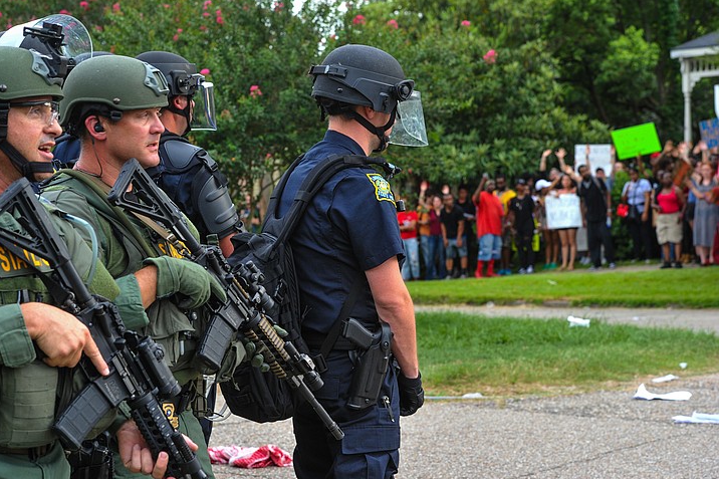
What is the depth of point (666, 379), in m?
8.76
